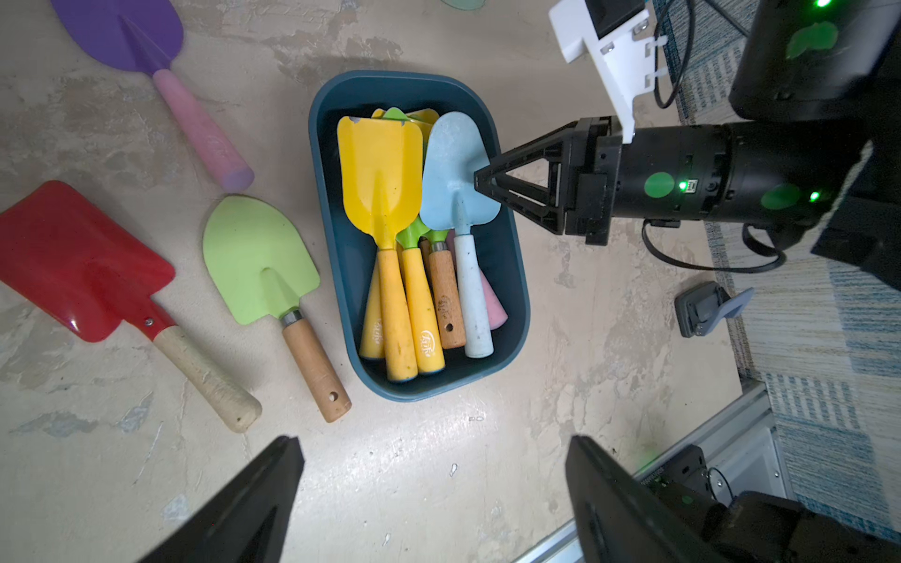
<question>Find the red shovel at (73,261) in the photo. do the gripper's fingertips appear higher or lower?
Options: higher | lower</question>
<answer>lower</answer>
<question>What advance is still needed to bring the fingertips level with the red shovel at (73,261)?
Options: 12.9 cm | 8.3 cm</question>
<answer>12.9 cm</answer>
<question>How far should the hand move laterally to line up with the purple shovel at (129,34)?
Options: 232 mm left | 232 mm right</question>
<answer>232 mm left</answer>
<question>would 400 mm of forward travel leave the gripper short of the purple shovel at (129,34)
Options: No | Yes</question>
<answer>No</answer>
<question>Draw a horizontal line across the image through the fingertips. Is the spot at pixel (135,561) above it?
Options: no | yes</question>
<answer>no</answer>
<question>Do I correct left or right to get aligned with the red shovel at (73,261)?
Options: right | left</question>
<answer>left</answer>
